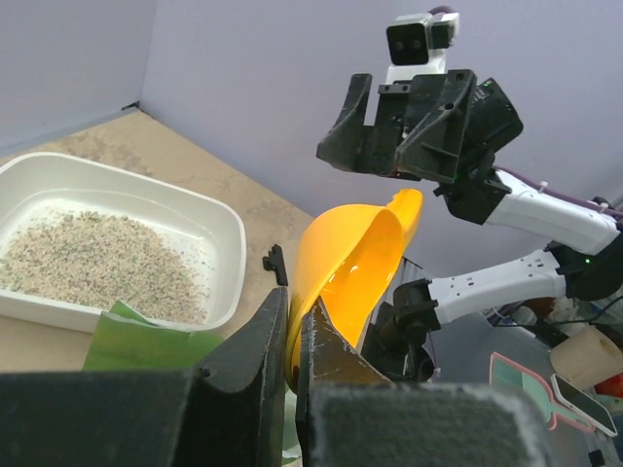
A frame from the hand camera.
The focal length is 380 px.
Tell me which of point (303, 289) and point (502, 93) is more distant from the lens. Point (502, 93)
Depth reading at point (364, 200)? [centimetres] 90 cm
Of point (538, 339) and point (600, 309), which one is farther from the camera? Point (600, 309)
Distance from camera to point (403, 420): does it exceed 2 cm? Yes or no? Yes
